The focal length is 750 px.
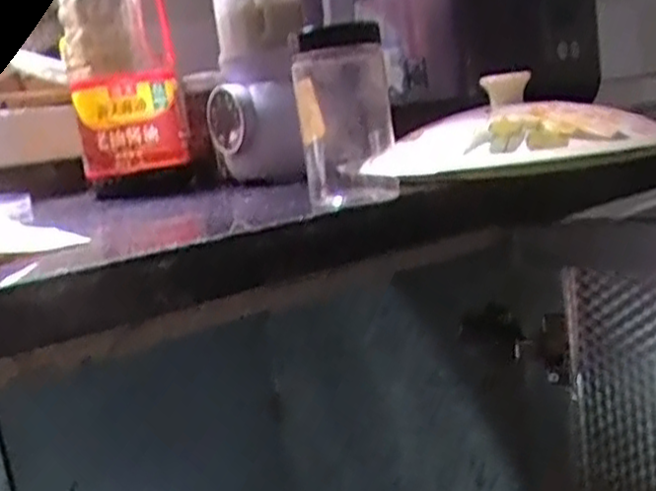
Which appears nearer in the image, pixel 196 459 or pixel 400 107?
pixel 400 107

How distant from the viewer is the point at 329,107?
1.599ft

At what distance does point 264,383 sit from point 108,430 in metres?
0.20

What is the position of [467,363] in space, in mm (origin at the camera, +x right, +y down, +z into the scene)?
(130, 110, 698)

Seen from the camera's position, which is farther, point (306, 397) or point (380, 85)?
point (306, 397)

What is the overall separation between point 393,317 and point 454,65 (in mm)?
260

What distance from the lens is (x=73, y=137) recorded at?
0.76m

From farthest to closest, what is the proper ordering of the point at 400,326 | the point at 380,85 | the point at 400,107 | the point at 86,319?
1. the point at 400,107
2. the point at 400,326
3. the point at 380,85
4. the point at 86,319

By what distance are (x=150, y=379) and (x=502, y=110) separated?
0.57m

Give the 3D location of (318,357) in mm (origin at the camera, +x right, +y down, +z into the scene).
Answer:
(-11, 130, 865)

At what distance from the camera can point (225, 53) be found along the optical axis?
0.67m

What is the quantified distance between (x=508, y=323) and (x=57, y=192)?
473 mm

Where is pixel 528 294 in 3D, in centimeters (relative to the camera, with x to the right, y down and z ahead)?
(16.4, 4.0, 60.8)

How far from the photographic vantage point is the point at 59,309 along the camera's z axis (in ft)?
1.20

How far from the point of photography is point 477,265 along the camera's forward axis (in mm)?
616

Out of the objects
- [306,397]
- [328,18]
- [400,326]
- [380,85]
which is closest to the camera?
[380,85]

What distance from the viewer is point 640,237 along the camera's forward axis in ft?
1.88

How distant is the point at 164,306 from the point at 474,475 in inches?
18.42

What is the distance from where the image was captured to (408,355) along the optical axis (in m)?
0.74

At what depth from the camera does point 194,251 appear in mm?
408

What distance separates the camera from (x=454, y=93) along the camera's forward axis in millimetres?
761

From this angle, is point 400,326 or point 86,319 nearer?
point 86,319

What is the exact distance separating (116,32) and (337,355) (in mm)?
406
